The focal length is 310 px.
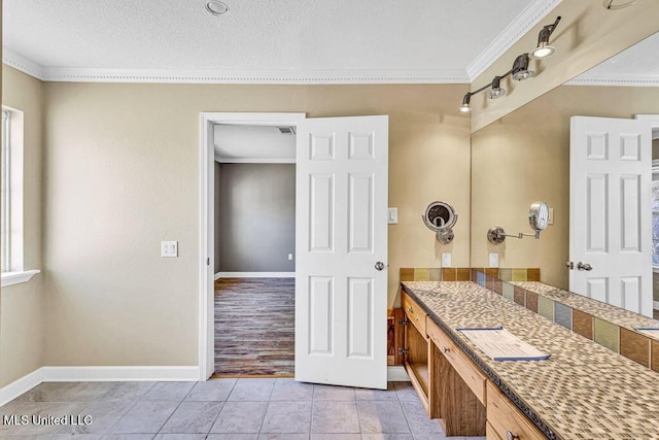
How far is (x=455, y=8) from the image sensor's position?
1.73 metres

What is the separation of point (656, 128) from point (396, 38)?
4.72ft

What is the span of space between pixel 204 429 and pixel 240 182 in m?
5.23

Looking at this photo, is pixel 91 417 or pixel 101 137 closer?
pixel 91 417

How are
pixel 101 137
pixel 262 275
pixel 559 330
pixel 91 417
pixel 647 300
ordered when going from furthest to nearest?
1. pixel 262 275
2. pixel 101 137
3. pixel 91 417
4. pixel 559 330
5. pixel 647 300

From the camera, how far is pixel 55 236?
2457 mm

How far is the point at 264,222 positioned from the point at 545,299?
5.60 metres

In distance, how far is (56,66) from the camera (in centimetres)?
240

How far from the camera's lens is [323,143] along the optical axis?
2.36 m

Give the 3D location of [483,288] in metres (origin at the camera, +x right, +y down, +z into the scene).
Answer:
(1.13, 0.50, 2.27)

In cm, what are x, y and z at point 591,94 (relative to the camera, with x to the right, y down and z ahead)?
(116, -56, 138)

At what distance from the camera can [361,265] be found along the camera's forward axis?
2.33 meters

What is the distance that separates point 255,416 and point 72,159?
240cm

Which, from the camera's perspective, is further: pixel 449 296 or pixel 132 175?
pixel 132 175

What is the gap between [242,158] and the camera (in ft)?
21.2

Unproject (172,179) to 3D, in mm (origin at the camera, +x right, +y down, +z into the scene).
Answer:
(-1255, -321, 2473)

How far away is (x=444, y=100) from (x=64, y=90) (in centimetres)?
302

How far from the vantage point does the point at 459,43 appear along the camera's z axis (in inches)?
82.1

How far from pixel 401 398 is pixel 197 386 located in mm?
1546

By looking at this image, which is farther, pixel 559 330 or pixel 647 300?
pixel 559 330

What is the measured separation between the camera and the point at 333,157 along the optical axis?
2.35 meters

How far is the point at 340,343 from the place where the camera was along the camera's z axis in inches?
92.5

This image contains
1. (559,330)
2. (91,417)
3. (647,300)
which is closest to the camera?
(647,300)
